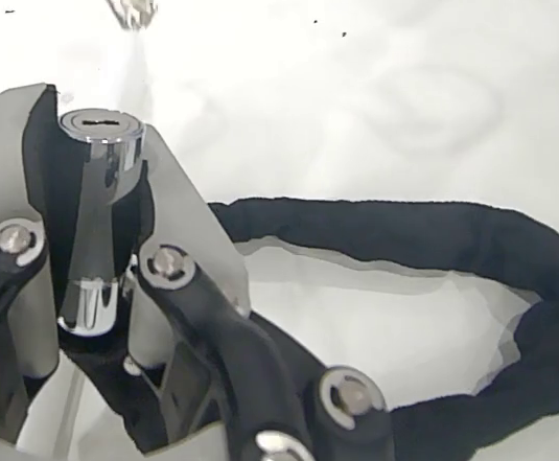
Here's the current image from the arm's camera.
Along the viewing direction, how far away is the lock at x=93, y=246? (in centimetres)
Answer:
The range from the camera to the lock at x=93, y=246 is 11.0 cm.
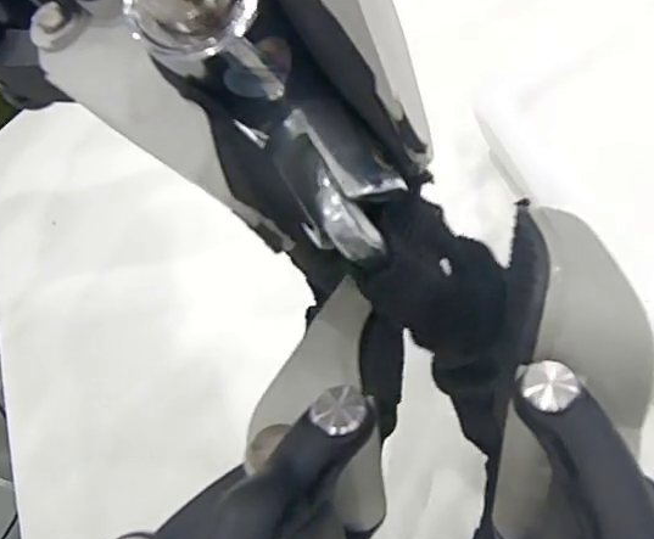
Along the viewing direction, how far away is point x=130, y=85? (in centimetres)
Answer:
The range from the camera to point x=130, y=85 is 9.4 cm.
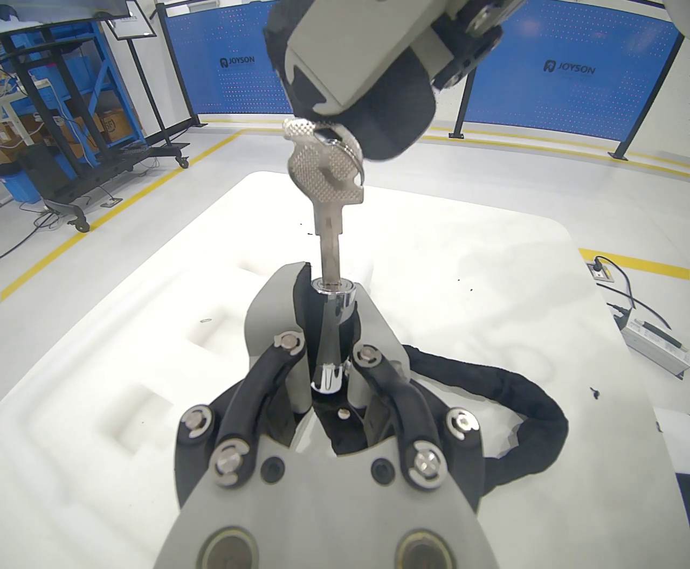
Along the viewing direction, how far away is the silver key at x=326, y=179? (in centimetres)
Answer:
The range from the camera to the silver key at x=326, y=179 is 8.5 cm.
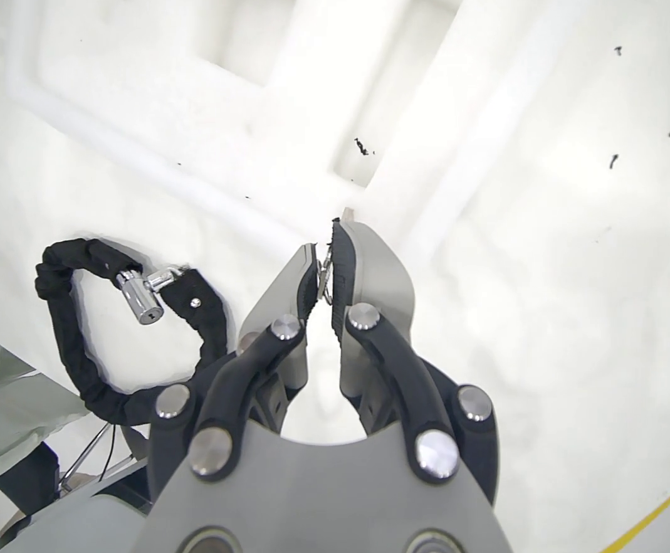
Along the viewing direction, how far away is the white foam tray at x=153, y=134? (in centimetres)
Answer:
The range from the camera to the white foam tray at x=153, y=134 is 17.2 cm.
